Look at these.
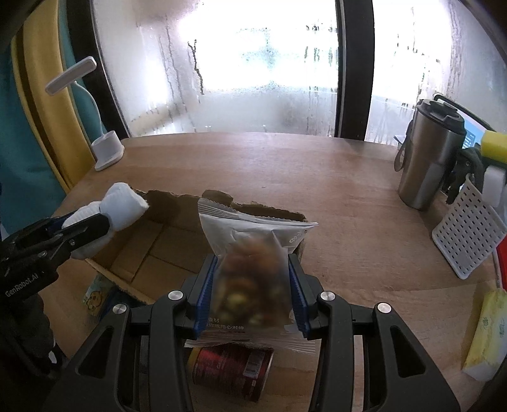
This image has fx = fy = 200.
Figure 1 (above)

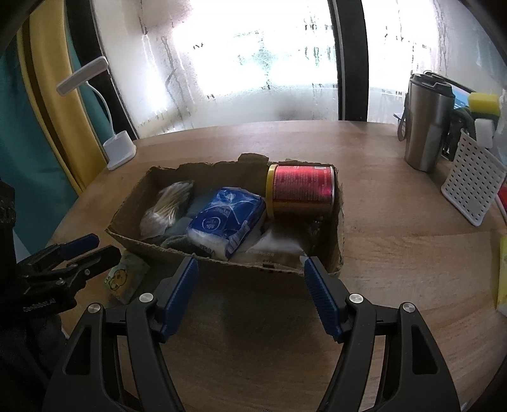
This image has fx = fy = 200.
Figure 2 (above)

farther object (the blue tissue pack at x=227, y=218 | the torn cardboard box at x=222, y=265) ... blue tissue pack
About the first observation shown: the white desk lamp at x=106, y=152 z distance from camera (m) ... 0.45
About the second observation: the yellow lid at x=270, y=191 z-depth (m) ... 0.18
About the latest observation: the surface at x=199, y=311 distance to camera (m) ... 0.18
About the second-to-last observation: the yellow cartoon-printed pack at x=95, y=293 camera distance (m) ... 0.18
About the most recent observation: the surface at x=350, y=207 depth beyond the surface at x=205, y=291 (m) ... 0.04
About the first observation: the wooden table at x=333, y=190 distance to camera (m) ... 0.30
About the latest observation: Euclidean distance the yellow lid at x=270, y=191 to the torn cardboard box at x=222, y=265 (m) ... 0.08
